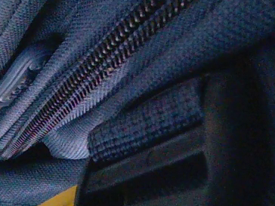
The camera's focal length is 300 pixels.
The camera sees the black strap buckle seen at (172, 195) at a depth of 5.6 centimetres.
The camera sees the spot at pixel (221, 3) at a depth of 5.9 centimetres.
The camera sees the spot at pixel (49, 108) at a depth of 8.8 centimetres.
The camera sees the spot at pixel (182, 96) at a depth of 6.2 centimetres.
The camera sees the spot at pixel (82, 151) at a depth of 9.4 centimetres.
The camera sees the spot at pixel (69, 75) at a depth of 7.9 centimetres.
